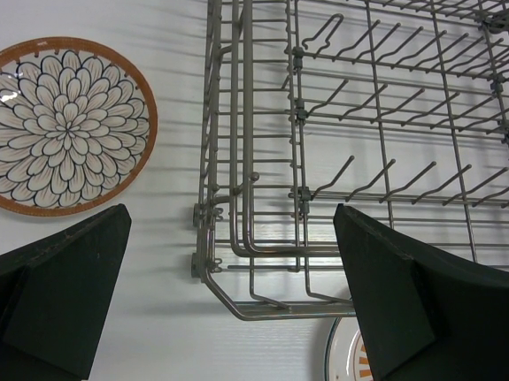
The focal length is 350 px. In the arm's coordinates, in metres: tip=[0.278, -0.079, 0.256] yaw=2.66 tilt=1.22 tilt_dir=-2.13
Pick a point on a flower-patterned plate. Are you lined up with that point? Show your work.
Flower-patterned plate: at (345, 354)
Going straight down, the gripper lands at: (190, 260)
Gap right in the picture ~ 0.175 m
Gap up in the picture ~ -0.100 m
Picture right, in the arm's axes = (cos(yaw), sin(yaw)) = (cos(2.66), sin(2.66)) = (-0.886, 0.463)
Picture up, in the arm's axes = (-sin(yaw), cos(yaw)) = (-0.463, -0.886)
Move = gap right * picture right + gap up * picture up = 0.175 * (-0.886, 0.463) + (-0.100) * (-0.463, -0.886) = (-0.109, 0.170) m
New position = tip + move = (0.278, -0.079) + (-0.109, 0.170) = (0.169, 0.091) m
Length of the move = sqrt((-0.109)**2 + 0.170**2) = 0.202 m
Lined up (within 0.02 m)? 0.202 >= 0.02, so no
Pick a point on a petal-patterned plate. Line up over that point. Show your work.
Petal-patterned plate: at (58, 118)
Going straight down, the gripper lands at: (190, 260)
Gap right in the picture ~ -0.157 m
Gap up in the picture ~ 0.155 m
Picture right, in the arm's axes = (cos(yaw), sin(yaw)) = (cos(2.66), sin(2.66)) = (-0.886, 0.463)
Picture up, in the arm's axes = (-sin(yaw), cos(yaw)) = (-0.463, -0.886)
Move = gap right * picture right + gap up * picture up = -0.157 * (-0.886, 0.463) + 0.155 * (-0.463, -0.886) = (0.067, -0.210) m
New position = tip + move = (0.278, -0.079) + (0.067, -0.210) = (0.345, -0.289) m
Length of the move = sqrt(0.067**2 + (-0.210)**2) = 0.220 m
Lined up to begin with (within 0.02 m)? 0.220 >= 0.02, so no
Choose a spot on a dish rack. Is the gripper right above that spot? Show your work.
Dish rack: at (369, 76)
Going straight down, the gripper lands at: (190, 260)
Gap right in the picture ~ 0.236 m
Gap up in the picture ~ 0.251 m
Picture right, in the arm's axes = (cos(yaw), sin(yaw)) = (cos(2.66), sin(2.66)) = (-0.886, 0.463)
Picture up, in the arm's axes = (-sin(yaw), cos(yaw)) = (-0.463, -0.886)
Move = gap right * picture right + gap up * picture up = 0.236 * (-0.886, 0.463) + 0.251 * (-0.463, -0.886) = (-0.325, -0.113) m
New position = tip + move = (0.278, -0.079) + (-0.325, -0.113) = (-0.047, -0.192) m
Length of the move = sqrt((-0.325)**2 + (-0.113)**2) = 0.344 m
Lined up (within 0.02 m)? 0.344 >= 0.02, so no
